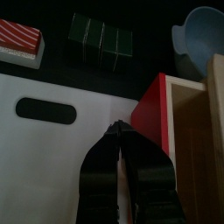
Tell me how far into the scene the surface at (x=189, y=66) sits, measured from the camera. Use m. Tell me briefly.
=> It's about 0.201 m away.
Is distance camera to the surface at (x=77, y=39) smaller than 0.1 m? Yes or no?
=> no
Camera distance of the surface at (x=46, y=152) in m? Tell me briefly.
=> Approximately 0.184 m.
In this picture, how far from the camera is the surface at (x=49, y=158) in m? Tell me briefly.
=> The camera is 0.183 m from the surface at (x=49, y=158).
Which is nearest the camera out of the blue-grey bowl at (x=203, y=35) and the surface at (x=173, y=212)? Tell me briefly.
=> The surface at (x=173, y=212) is closer to the camera.
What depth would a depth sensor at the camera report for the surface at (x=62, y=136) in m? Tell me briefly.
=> It's roughly 0.193 m from the lens.
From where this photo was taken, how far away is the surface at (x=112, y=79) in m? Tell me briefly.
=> Roughly 0.228 m.
